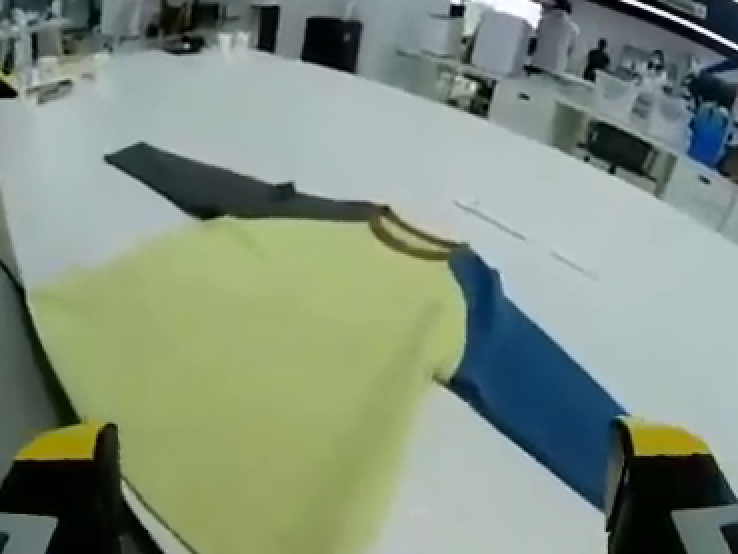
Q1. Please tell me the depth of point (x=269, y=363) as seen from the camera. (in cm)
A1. 33.5

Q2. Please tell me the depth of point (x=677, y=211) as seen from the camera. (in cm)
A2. 87.1

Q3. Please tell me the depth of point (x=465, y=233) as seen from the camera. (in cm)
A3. 57.4

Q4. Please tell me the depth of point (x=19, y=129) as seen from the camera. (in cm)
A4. 65.0

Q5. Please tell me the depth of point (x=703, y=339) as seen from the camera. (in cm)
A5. 45.4

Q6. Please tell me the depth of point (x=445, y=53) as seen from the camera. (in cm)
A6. 248.7

